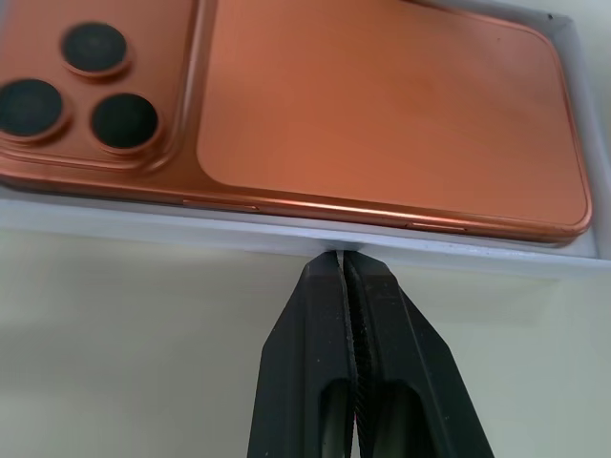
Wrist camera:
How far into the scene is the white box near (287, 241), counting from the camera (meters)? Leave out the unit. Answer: 0.092
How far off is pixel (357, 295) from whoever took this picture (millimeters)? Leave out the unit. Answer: 75
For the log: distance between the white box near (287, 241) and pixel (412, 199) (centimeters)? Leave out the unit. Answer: 3.2
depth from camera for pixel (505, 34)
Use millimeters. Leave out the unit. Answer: 117
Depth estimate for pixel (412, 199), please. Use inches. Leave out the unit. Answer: 3.6
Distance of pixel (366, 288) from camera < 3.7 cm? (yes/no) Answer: No
